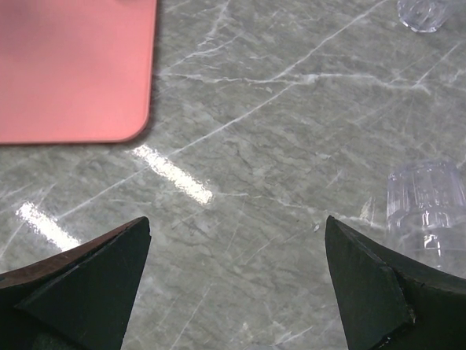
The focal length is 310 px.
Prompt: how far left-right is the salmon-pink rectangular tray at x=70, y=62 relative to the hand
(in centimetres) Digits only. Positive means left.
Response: 21.5

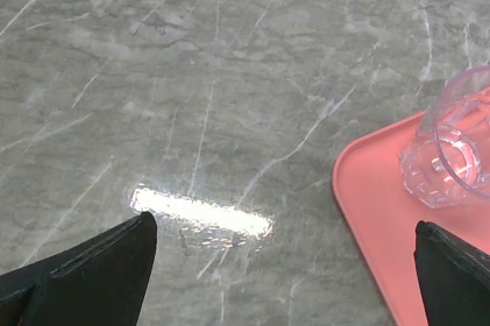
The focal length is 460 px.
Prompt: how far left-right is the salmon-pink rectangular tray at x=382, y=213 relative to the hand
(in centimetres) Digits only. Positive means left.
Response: -6.4

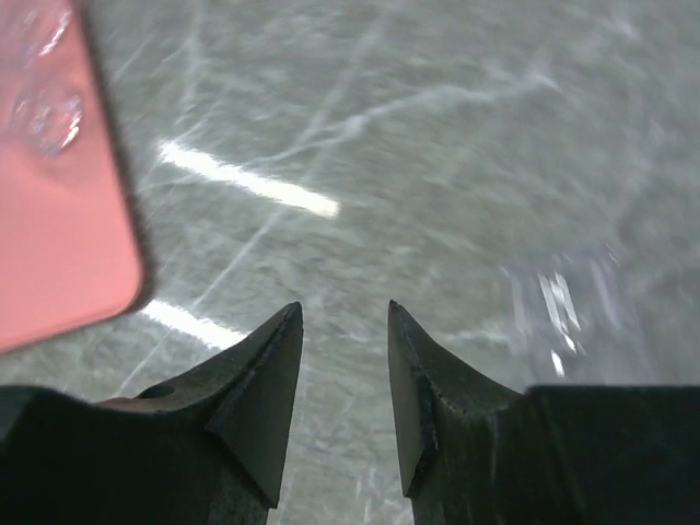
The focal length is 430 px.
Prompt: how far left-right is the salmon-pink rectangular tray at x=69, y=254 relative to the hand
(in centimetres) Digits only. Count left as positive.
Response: 23.9

